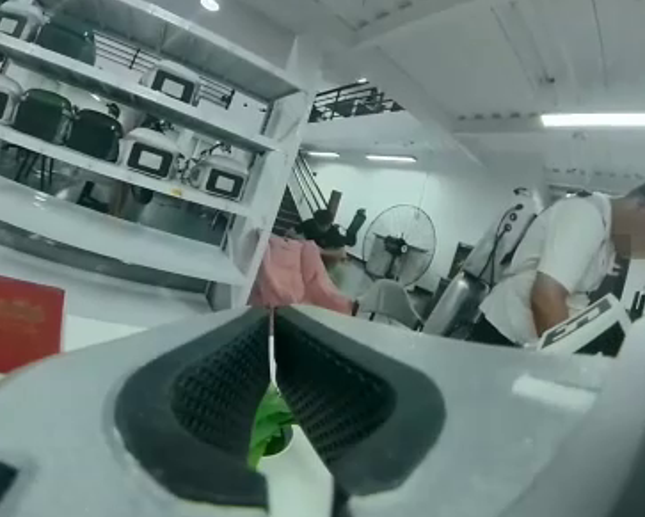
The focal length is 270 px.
**Question:** how far the spot at (297, 123) from the spot at (47, 11)
(Unit: meters) A rough figure will do.
**Answer:** Looks like 1.9 m.

**Question:** How far into the scene is the spot at (368, 162), counting from the camera, in meters? A rough figure will do.
**Answer:** Estimated at 6.2 m.

**Question:** If I drew a straight line from the spot at (395, 64) to the spot at (102, 292), how long would it be, in meters? A rough figure will do.
**Answer:** The distance is about 3.5 m.

**Question:** Need depth of the spot at (297, 123) from the camera. (Unit: meters) A rough figure will do.
**Answer:** Depth: 1.5 m.

**Question:** distance from camera to the spot at (395, 64), in meters? A rough figure will do.
**Answer:** It's roughly 2.5 m from the lens.

**Question:** How far away from the viewer does the spot at (47, 11) sit, in meters? A rough figure will do.
**Answer:** The camera is 0.6 m from the spot at (47, 11).

**Question:** Between the spot at (164, 285) and the spot at (345, 7), what's the distance, in meters? A rough figure will do.
**Answer:** About 2.9 m apart.

**Question:** Along the viewing direction, how far away is the spot at (345, 7), in meters? A rough figure will do.
**Answer:** Looks like 1.7 m.

